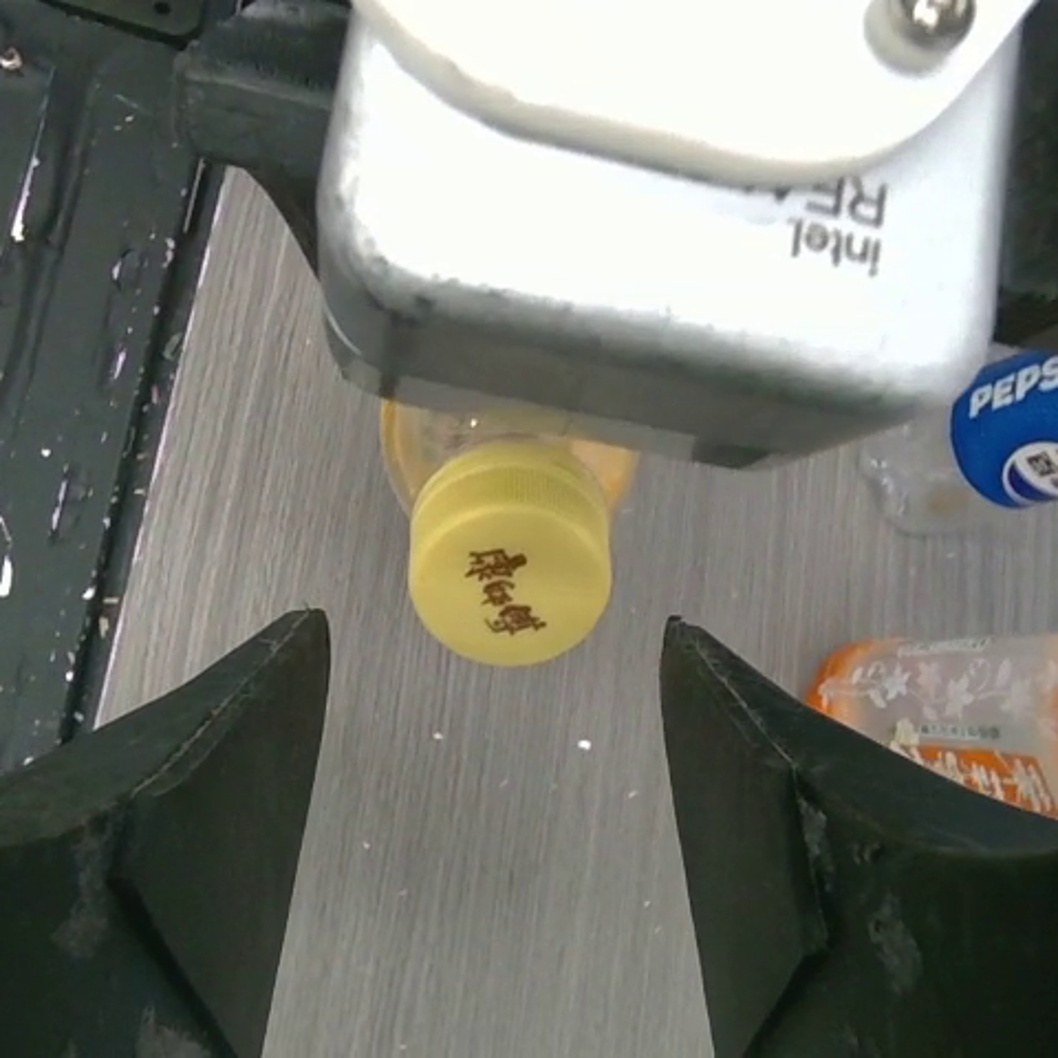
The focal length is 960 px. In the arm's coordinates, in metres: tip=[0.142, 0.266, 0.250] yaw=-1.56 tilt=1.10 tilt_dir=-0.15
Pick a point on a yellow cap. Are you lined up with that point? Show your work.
Yellow cap: at (512, 560)
Where the gripper would land, going straight down: (487, 639)
Offset right in the picture: about -0.001 m
Offset up in the picture: about 0.009 m
Picture right, in the arm's axes = (cos(yaw), sin(yaw)) = (cos(-1.56), sin(-1.56)) = (0.011, -1.000)
Picture up, in the arm's axes = (-sin(yaw), cos(yaw)) = (1.000, 0.011)
Move = offset right * picture right + offset up * picture up = -0.001 * (0.011, -1.000) + 0.009 * (1.000, 0.011) = (0.009, 0.001) m
Goal = tip + move = (0.142, 0.266) + (0.009, 0.001) = (0.151, 0.267) m
Distance to move = sqrt(0.009^2 + 0.001^2) = 0.009 m
Lined up (within 0.02 m)? 0.009 < 0.02, so yes
